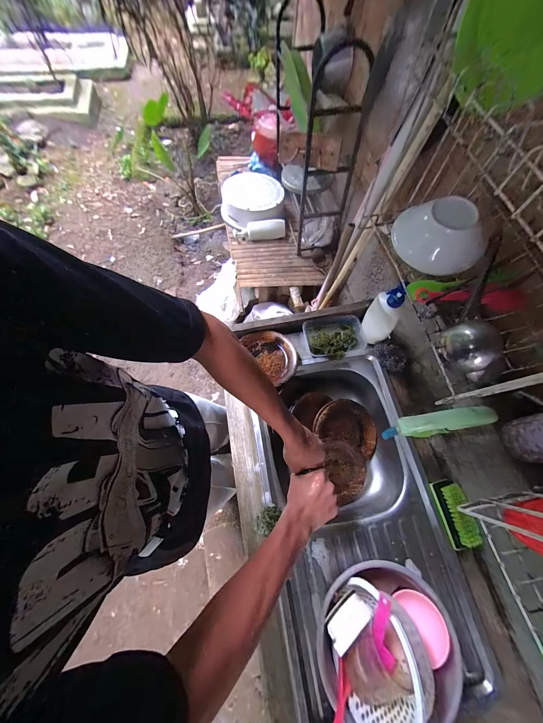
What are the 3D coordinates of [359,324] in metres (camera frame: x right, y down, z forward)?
(0.264, -0.111, 0.752)

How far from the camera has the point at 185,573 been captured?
1.21 meters

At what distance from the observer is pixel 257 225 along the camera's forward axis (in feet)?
3.90

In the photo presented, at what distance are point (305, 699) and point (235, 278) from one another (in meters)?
1.21

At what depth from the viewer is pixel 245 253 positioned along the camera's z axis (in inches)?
46.13

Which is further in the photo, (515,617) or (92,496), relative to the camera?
(515,617)

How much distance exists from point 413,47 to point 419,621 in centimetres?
106.3

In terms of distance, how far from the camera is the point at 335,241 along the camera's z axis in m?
1.11

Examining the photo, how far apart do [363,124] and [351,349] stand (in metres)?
0.67

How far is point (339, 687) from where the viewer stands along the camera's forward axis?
423 millimetres

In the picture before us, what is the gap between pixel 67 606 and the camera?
0.19 meters

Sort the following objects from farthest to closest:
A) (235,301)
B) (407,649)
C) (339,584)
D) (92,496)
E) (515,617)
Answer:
(235,301)
(515,617)
(339,584)
(407,649)
(92,496)

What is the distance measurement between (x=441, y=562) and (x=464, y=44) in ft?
2.88

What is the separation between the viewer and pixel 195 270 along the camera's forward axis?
6.711 ft

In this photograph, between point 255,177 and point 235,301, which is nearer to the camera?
point 235,301

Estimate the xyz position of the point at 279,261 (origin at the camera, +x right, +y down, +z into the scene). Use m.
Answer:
(0.036, -0.465, 1.158)

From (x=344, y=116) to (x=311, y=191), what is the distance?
0.36 m

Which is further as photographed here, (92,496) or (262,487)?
(262,487)

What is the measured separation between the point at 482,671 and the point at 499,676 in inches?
1.88

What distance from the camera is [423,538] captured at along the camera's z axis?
1.878 feet

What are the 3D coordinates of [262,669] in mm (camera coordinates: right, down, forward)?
(-18, 641, 518)

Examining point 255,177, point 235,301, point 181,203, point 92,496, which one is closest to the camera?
point 92,496

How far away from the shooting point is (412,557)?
557 millimetres
